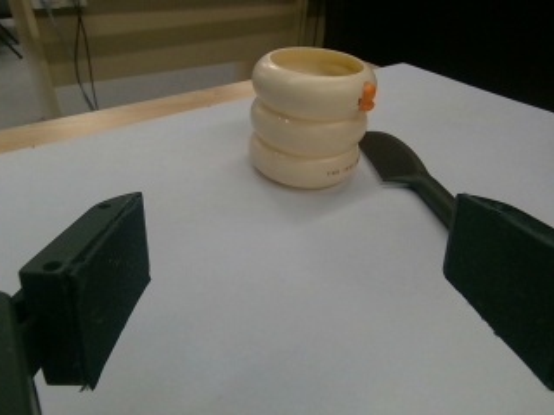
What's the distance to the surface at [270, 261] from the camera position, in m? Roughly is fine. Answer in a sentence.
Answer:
Looking through the camera, the surface at [270, 261] is about 0.26 m away.
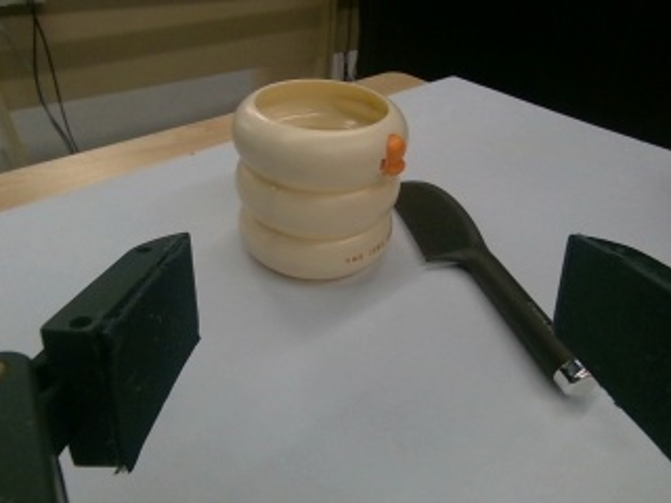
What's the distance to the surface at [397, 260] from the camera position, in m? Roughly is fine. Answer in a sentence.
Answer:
Looking through the camera, the surface at [397, 260] is about 0.31 m away.
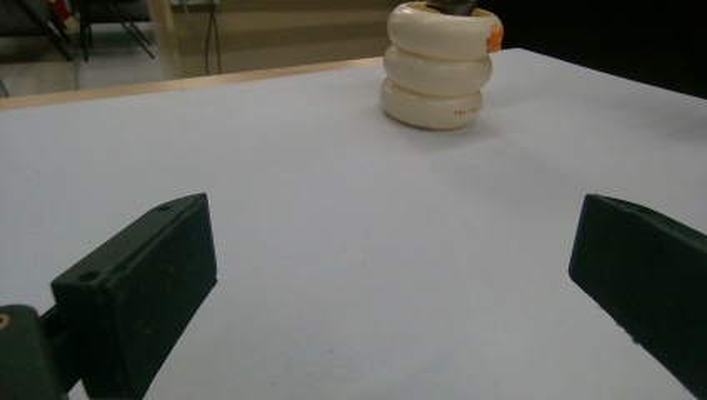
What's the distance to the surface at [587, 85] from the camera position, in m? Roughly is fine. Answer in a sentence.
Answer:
Looking through the camera, the surface at [587, 85] is about 0.50 m away.
